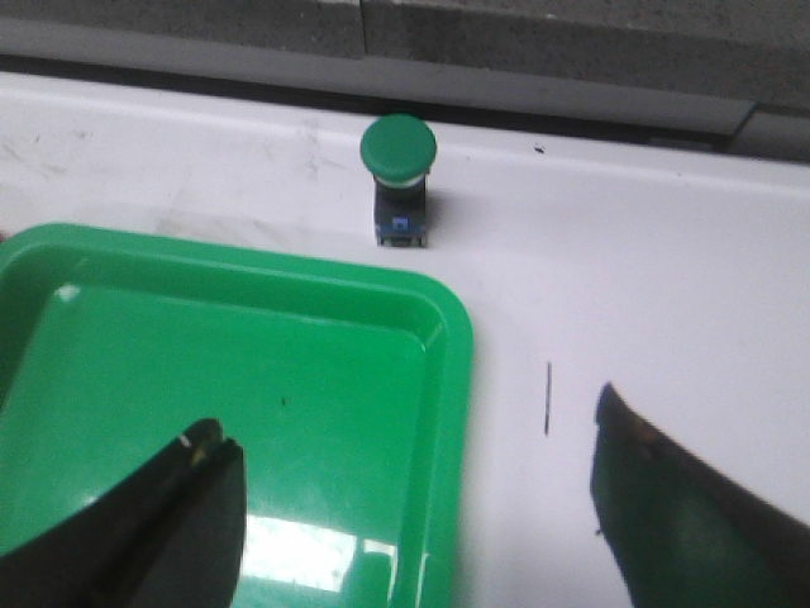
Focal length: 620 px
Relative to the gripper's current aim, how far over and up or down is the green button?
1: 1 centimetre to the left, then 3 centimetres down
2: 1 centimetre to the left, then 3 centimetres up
2: 1 centimetre to the left, then 3 centimetres up

